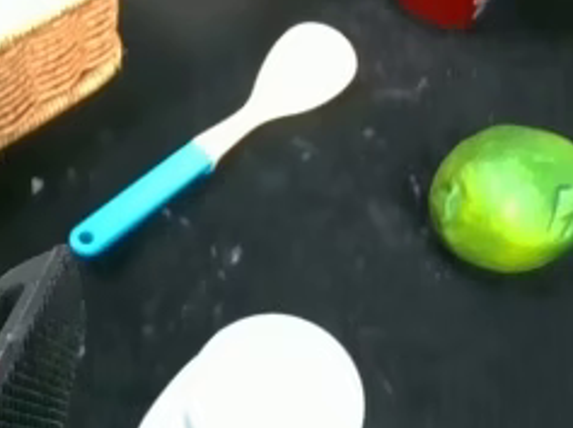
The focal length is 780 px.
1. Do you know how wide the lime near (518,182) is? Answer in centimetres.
Around 7.0 centimetres across.
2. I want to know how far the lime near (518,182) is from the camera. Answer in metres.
The lime near (518,182) sits about 0.332 metres away.
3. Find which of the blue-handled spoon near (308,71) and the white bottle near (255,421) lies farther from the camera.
The blue-handled spoon, I'd say.
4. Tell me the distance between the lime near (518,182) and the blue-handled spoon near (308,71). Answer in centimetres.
Best guess: 12.6 centimetres.
